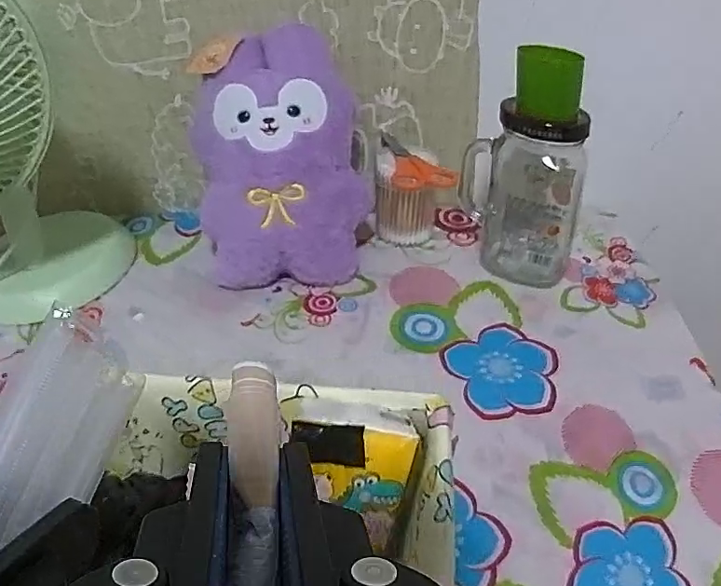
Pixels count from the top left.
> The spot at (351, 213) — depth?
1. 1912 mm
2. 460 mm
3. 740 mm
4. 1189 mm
2. 460 mm
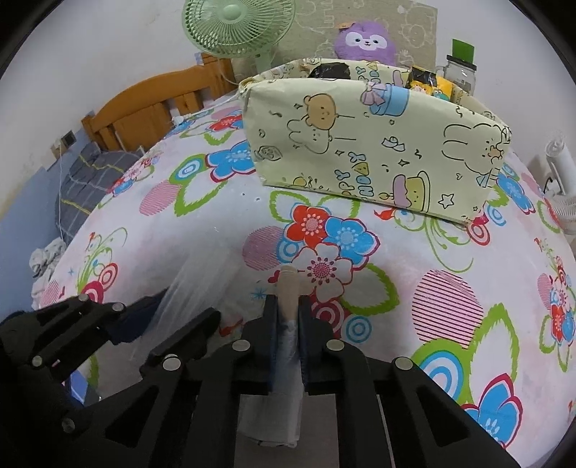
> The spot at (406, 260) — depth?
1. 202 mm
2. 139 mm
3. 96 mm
2. 139 mm
